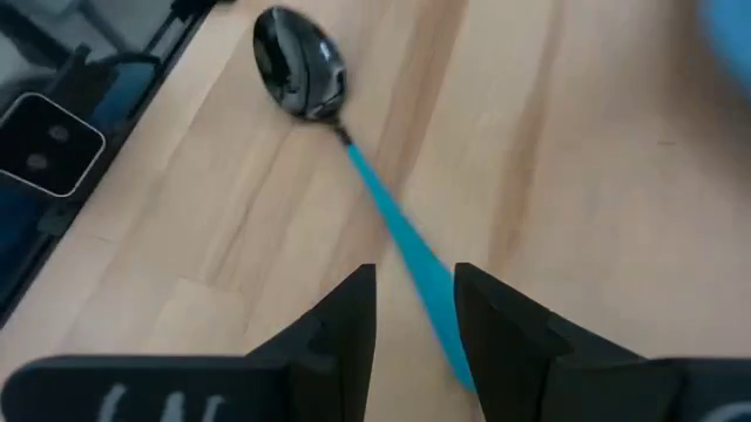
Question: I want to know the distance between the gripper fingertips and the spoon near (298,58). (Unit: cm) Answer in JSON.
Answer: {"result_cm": 11.5}

